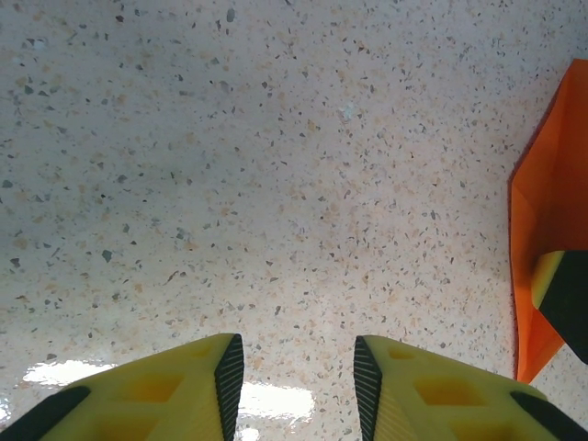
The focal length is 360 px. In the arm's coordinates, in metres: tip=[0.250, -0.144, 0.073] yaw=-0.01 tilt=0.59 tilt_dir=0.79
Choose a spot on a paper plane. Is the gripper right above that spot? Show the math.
Paper plane: pixel (551, 203)
Spot straight below the gripper: (235, 292)
Offset right in the image: about 0.206 m
Offset up in the image: about 0.037 m
Image right, in the arm's axes = (cos(yaw), sin(yaw)) = (cos(-0.01), sin(-0.01)) = (1.000, -0.010)
Image up, in the arm's axes = (-sin(yaw), cos(yaw)) = (0.010, 1.000)
Move = offset right * image right + offset up * image up = 0.206 * (1.000, -0.010) + 0.037 * (0.010, 1.000) = (0.206, 0.035) m
Goal = tip + move = (0.250, -0.144) + (0.206, 0.035) = (0.456, -0.109) m
Distance to move = sqrt(0.206^2 + 0.035^2) = 0.209 m
Lined up (within 0.02 m)? 0.209 >= 0.02, so no
